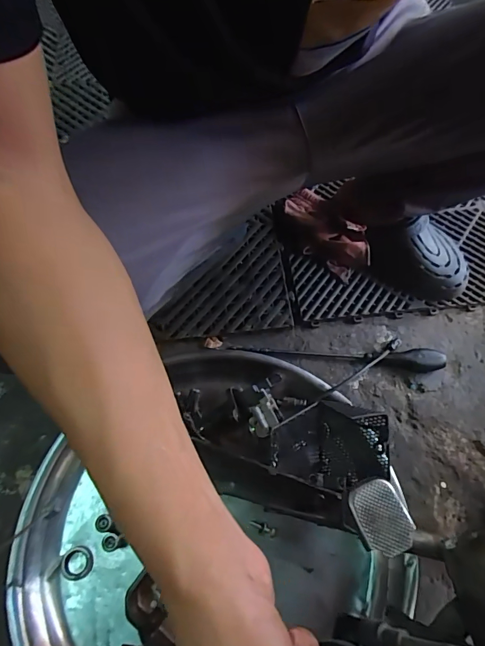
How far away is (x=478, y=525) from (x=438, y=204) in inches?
17.77

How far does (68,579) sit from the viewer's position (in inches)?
18.85

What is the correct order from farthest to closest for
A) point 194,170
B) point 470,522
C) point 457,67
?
point 470,522, point 457,67, point 194,170

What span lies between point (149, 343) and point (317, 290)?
0.458 meters

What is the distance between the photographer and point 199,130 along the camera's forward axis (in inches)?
16.27

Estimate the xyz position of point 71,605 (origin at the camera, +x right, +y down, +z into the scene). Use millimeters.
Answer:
(-204, 339, 468)

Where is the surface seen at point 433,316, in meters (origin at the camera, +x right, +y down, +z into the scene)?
(0.323, -0.010, 0.663)

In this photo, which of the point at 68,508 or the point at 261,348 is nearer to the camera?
the point at 68,508

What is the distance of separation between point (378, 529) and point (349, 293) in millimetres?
432

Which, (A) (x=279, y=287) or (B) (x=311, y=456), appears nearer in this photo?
(B) (x=311, y=456)

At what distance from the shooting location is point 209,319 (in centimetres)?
62.6

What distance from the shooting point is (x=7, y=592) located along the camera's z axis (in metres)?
0.447

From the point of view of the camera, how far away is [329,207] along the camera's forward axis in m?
0.665

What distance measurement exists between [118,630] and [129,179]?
515mm

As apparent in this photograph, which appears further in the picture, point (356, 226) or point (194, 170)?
point (356, 226)

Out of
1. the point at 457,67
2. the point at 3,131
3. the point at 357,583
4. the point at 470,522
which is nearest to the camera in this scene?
the point at 3,131

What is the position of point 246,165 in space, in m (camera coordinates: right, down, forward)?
(0.004, -0.169, 0.421)

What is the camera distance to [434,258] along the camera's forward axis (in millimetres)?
634

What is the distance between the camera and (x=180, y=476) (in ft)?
0.667

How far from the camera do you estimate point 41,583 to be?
46.6 centimetres

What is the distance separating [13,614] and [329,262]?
0.639m

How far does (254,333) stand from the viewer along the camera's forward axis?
2.102 feet

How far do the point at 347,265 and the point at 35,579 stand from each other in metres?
0.623
